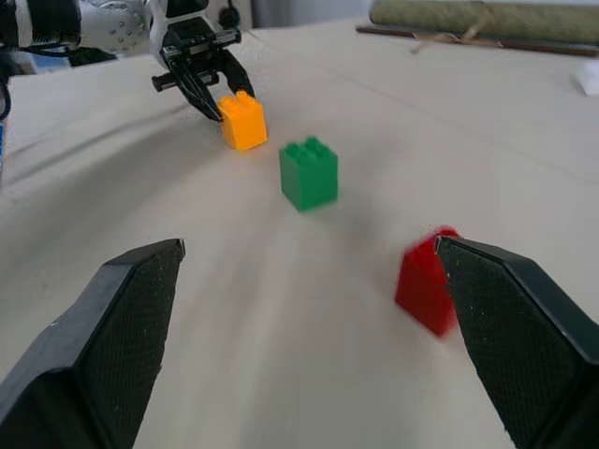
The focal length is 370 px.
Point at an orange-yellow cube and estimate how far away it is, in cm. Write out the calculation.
Pixel: (244, 126)
Edge pixels: (237, 92), (247, 148)
Size in the image = √((247 − 237)² + (148 − 92)²) = 57 px
Physical size ≈ 5.0 cm
Distance = focal length × physical size ÷ size in the image = 370 × 5.0 ÷ 57 = 32.5 cm
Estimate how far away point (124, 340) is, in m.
0.067
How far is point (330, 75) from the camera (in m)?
0.498
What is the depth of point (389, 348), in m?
0.177
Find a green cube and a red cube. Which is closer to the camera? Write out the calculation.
Green cube: at (309, 163), depth ≈ 24.2 cm
Red cube: at (423, 296), depth ≈ 17.6 cm
Comparison: 17.6 < 24.2
Answer: red cube
